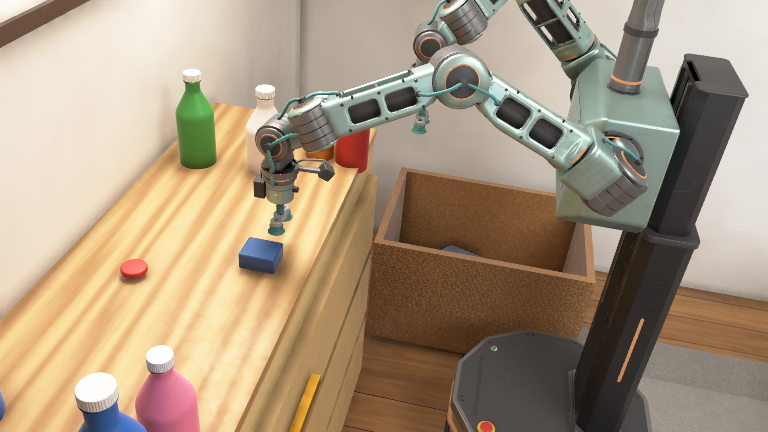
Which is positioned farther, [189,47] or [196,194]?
[189,47]

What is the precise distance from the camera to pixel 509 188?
257.9 cm

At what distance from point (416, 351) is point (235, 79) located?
1102 millimetres

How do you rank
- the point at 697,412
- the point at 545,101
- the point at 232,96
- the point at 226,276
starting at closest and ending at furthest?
the point at 226,276 < the point at 232,96 < the point at 697,412 < the point at 545,101

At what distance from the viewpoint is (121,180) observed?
4.873 feet

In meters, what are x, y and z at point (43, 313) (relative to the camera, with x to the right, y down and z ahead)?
(-0.578, 0.166, 1.189)

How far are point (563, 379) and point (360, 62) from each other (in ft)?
4.404

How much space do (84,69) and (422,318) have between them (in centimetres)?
142.5

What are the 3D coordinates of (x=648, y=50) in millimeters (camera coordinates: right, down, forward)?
(521, -326, 1379)

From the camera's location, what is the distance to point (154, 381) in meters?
0.901

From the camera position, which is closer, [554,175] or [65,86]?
[65,86]

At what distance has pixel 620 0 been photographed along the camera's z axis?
231.0cm

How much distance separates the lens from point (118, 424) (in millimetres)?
769

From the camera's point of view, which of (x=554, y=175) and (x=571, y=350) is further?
(x=554, y=175)

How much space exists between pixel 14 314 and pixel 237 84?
3.454 feet

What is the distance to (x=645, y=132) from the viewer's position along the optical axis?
1.322 metres

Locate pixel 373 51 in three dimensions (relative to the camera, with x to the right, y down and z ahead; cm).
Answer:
(-3.9, -60.6, 257.8)

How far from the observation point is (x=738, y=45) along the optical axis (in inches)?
91.07

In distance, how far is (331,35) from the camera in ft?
8.455

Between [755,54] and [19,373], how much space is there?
2313 millimetres

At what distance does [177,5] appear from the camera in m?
1.595

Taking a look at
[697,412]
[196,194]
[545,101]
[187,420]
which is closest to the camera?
[187,420]

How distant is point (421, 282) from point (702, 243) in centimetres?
121.5
